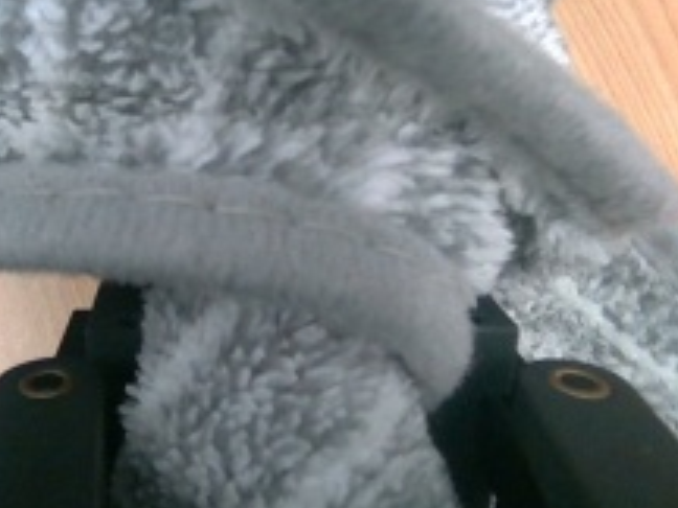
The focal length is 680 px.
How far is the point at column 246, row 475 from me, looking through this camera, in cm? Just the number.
6.6
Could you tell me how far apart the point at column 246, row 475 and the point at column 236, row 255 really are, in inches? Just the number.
0.8
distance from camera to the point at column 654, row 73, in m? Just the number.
0.272
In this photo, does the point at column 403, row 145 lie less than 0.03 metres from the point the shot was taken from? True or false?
false
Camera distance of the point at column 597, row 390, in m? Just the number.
0.078
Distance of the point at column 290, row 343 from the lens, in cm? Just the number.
6.7
